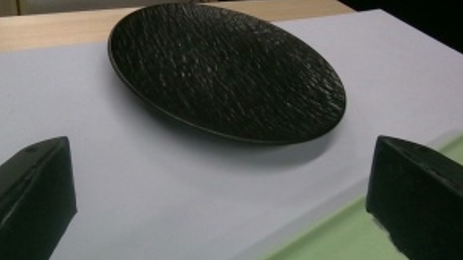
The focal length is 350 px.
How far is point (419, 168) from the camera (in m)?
0.08
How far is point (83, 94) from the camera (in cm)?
25.9
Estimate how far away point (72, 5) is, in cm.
145.6
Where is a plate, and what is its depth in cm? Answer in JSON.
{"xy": [227, 70], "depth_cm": 31.4}
